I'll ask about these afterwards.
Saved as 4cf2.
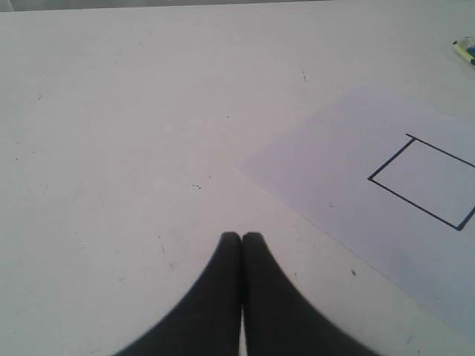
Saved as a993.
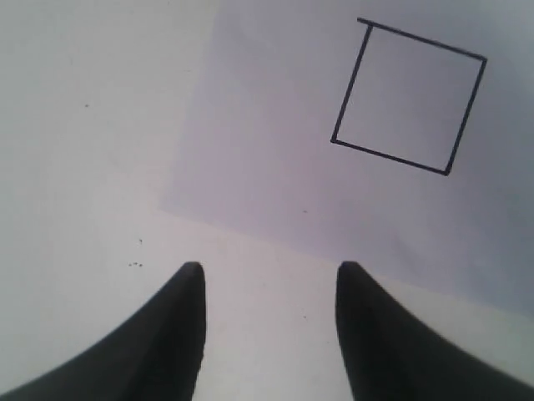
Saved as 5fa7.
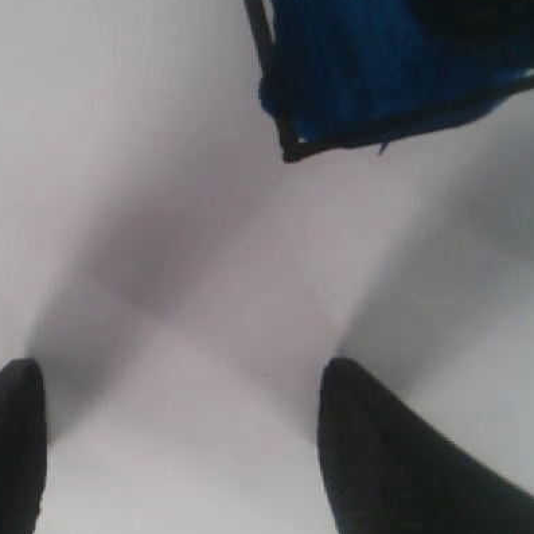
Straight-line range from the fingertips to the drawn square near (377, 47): 69 mm.
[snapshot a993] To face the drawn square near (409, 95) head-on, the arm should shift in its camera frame up.
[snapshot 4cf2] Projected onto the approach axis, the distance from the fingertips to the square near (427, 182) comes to 192 mm.
